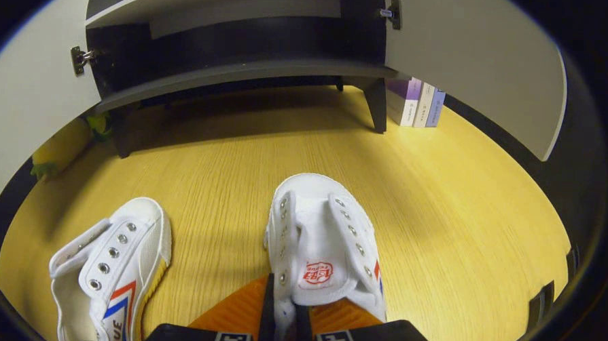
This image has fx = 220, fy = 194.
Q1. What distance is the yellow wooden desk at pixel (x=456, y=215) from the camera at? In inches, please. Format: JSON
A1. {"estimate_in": 8.1}

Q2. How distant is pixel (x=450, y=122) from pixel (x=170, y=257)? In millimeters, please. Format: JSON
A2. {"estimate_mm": 591}

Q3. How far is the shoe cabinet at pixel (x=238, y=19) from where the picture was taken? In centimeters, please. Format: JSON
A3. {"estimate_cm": 38.3}

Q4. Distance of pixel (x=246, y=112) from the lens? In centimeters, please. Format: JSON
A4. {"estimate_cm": 42.3}

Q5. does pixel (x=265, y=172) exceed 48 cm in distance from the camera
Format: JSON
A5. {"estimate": false}

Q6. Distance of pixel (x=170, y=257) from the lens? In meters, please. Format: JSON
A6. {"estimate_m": 0.161}

